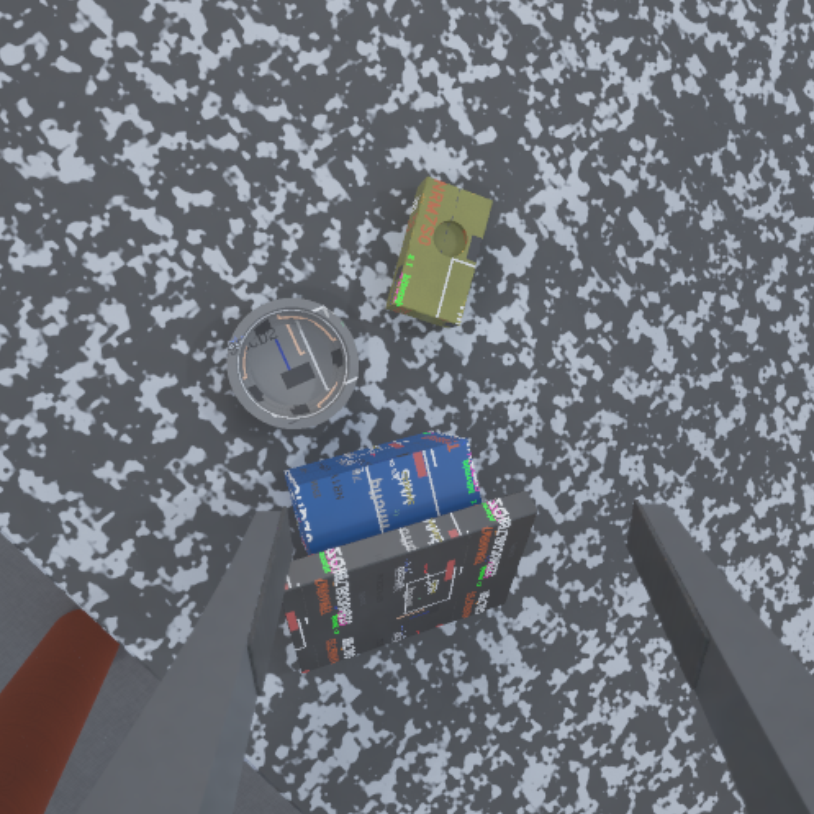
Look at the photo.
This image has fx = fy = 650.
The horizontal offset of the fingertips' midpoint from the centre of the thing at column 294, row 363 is 4.6 centimetres.
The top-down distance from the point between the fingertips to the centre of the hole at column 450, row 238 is 11.1 centimetres.
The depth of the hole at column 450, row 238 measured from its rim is 0.4 centimetres.
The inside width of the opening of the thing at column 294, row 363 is 5.0 centimetres.
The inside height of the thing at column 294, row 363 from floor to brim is 1.1 centimetres.
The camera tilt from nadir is 15°.
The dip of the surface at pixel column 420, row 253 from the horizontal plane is 0°.
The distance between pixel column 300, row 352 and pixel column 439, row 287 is 7.1 centimetres.
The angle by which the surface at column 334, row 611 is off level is 47°.
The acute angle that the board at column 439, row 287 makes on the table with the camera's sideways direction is 75°.
